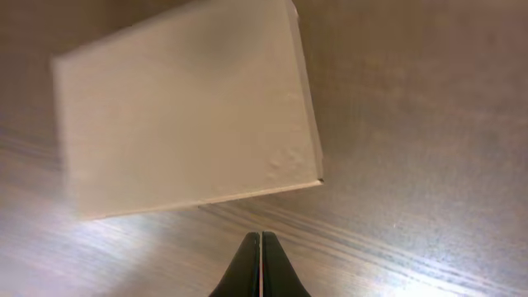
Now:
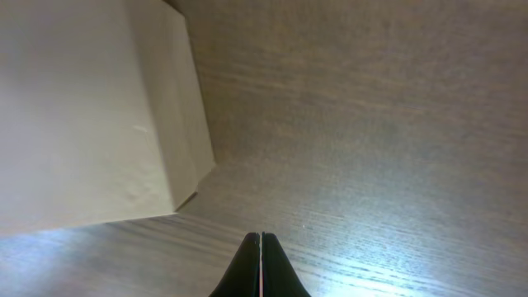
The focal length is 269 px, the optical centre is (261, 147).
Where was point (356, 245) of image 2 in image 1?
[448, 249]
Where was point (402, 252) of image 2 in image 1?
[497, 260]
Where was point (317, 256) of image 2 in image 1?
[405, 256]
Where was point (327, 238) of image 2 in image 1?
[417, 239]
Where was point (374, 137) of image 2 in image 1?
[472, 145]
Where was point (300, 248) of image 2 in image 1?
[389, 247]
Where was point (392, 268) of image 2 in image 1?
[486, 276]
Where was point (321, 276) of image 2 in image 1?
[408, 276]
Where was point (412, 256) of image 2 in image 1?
[509, 266]
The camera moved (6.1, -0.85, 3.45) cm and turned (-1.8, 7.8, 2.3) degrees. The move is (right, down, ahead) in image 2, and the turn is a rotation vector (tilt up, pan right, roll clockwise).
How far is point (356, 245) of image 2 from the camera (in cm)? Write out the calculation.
In image 1: (448, 249)
Lens distortion: small
Without the rotation = (448, 249) rotated by (1.8, -7.8, -2.3) degrees = (400, 226)
Shift in x = 400 - 356 = 44 px
Pixels from centre = 400 - 261 = 139 px
Depth = (focal length · move right - pixels from centre · move ahead) / shift = (269 · 6.1 - 139 · 3.45) / 44 = (1640.9 - 479.55) / 44 = 1161.35 / 44 = 26.4 cm
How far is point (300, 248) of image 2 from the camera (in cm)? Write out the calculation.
In image 1: (389, 247)
Lens distortion: small
Without the rotation = (389, 247) rotated by (1.8, -7.8, -2.3) degrees = (349, 228)
Shift in x = 349 - 300 = 49 px
Pixels from centre = 349 - 261 = 88 px
Depth = (focal length · move right - pixels from centre · move ahead) / shift = (269 · 6.1 - 88 · 3.45) / 49 = (1640.9 - 303.6) / 49 = 1337.3 / 49 = 27.3 cm
